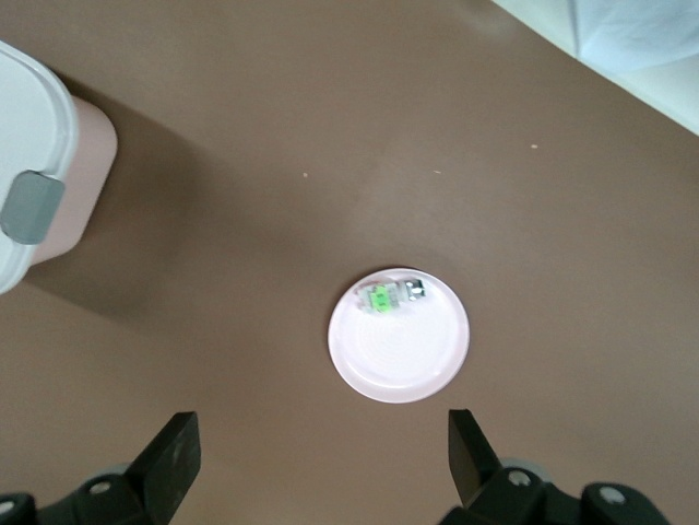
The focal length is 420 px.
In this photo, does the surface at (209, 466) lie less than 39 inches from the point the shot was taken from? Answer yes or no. Yes
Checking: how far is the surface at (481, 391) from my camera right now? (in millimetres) 593 millimetres
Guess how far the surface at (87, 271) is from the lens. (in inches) 21.4 inches
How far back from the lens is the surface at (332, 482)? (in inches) 23.9 inches
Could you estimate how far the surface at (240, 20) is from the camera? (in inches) 19.7 inches
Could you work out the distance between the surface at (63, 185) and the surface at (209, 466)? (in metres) 0.420 metres
